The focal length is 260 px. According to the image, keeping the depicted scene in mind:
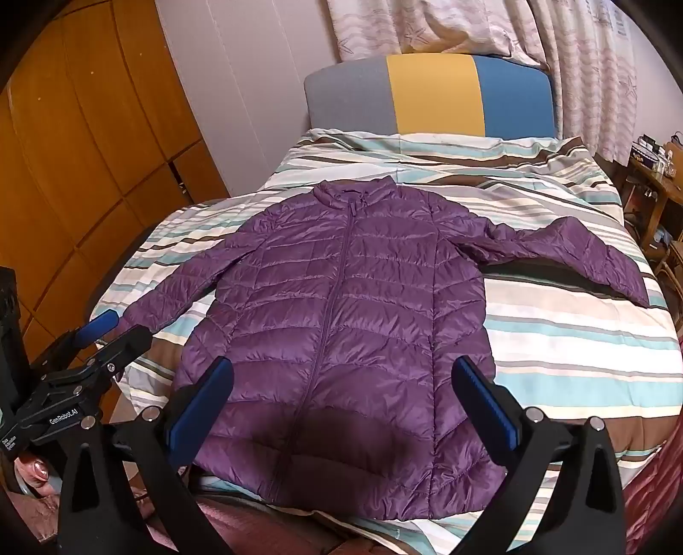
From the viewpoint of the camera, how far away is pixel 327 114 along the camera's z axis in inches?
38.42

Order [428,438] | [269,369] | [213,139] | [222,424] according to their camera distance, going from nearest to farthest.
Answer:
[428,438]
[222,424]
[269,369]
[213,139]

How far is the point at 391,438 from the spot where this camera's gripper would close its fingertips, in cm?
15.5

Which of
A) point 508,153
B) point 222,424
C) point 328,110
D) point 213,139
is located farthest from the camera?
point 213,139

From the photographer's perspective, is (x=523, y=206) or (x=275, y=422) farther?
(x=523, y=206)

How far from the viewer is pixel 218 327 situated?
0.38 metres

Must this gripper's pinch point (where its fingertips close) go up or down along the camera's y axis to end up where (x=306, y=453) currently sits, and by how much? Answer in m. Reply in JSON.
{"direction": "down", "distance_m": 0.129}

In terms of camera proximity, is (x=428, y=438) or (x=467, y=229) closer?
(x=428, y=438)

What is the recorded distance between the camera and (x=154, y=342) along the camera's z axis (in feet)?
1.36

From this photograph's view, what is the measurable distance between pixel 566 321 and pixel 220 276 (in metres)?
0.60

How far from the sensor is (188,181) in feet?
4.67

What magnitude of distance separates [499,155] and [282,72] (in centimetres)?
119.0

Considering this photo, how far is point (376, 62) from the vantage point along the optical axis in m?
0.80

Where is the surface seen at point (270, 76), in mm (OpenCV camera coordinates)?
(-396, -1187, 1101)

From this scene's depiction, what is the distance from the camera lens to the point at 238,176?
171.0 cm

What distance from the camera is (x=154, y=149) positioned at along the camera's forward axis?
1107 mm

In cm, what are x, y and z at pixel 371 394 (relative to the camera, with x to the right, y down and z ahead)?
(3.2, 11.4, 26.2)

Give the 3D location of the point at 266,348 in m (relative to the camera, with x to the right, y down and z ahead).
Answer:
(-0.098, 0.081, 0.332)

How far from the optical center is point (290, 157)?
93.0 cm

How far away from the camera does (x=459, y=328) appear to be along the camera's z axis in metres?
0.31

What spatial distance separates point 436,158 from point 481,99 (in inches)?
14.49

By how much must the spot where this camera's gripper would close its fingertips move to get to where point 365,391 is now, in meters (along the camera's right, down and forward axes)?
(0.025, 0.076, 0.137)

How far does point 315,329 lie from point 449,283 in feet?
0.66

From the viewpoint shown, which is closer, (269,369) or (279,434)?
(279,434)

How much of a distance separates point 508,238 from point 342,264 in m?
0.30

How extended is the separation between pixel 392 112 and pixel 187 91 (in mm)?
1422

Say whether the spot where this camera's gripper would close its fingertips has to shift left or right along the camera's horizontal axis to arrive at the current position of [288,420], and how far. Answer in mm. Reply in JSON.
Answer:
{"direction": "left", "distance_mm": 58}
